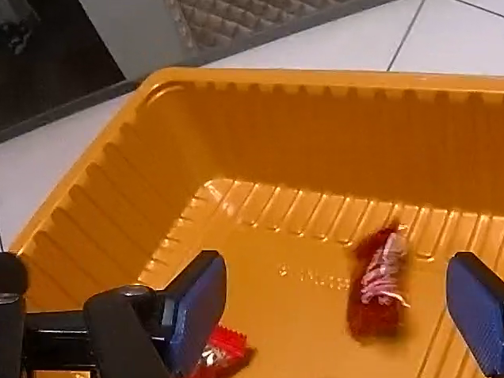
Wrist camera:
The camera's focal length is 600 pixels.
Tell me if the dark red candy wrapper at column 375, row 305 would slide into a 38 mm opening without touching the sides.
yes
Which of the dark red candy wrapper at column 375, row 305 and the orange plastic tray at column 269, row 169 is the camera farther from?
I think the orange plastic tray.
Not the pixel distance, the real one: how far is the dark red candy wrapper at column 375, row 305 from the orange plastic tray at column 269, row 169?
It's about 118 mm.
